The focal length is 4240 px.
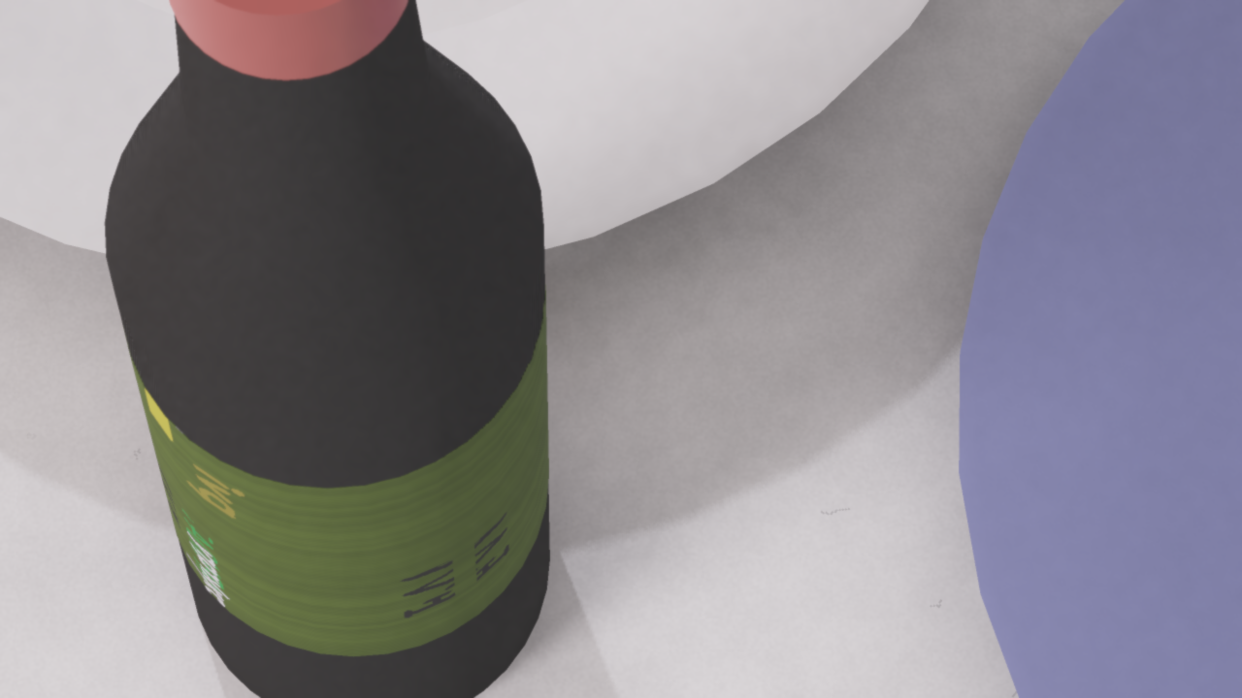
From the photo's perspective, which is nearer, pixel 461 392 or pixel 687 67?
pixel 461 392

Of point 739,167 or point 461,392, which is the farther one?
point 739,167

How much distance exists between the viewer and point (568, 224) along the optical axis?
0.70 m

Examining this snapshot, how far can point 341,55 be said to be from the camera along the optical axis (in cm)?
50.1

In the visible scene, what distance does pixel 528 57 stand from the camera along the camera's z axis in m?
0.73

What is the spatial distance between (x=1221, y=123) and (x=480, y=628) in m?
0.16

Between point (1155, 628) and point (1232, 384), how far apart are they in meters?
0.05

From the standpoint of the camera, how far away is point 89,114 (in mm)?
722

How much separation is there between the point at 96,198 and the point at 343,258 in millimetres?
173

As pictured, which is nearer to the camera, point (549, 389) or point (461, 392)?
point (461, 392)

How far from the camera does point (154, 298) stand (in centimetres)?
56.4

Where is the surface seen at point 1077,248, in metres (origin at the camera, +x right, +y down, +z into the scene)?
(0.077, -0.017, 0.713)

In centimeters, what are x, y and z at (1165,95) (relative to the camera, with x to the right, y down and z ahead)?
(9.3, -4.3, 72.5)

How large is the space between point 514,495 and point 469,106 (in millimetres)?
91

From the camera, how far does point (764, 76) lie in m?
0.72

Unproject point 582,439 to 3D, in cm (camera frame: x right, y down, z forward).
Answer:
(-0.6, 1.5, 71.5)

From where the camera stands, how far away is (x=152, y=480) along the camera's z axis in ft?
2.33

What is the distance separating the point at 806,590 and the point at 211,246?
0.19 metres

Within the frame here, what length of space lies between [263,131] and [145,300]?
0.186 ft

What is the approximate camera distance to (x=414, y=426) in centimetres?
57.5

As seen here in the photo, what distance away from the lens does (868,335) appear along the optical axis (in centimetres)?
72.3
